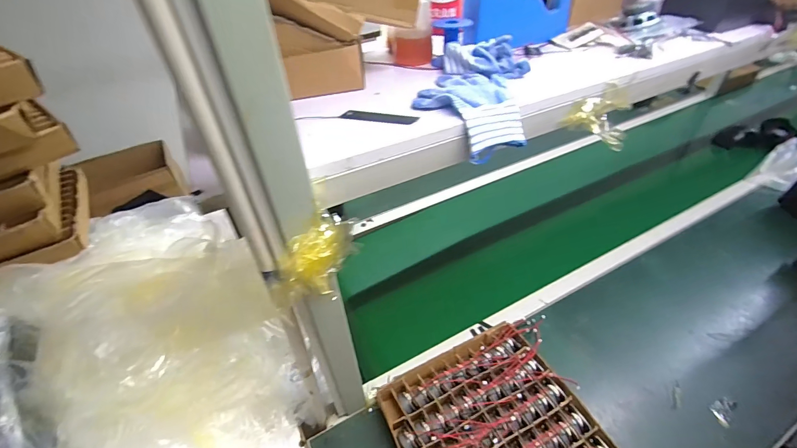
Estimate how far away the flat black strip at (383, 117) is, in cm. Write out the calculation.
Endpoints: (342, 113), (417, 121)
Actual span ~ 9.4 cm
Span in the image = sqrt((417 - 342)**2 + (121 - 113)**2) = 75 px
Focal length ~ 360 px
Distance = focal length * actual span / span in the image = 360 * 9.4 / 75 = 45.1 cm
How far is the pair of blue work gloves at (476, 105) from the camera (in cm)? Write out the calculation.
Endpoints: (477, 43), (476, 164)
Actual span ~ 16.9 cm
Span in the image = sqrt((477 - 476)**2 + (164 - 43)**2) = 121 px
Distance = focal length * actual span / span in the image = 360 * 16.9 / 121 = 50.3 cm
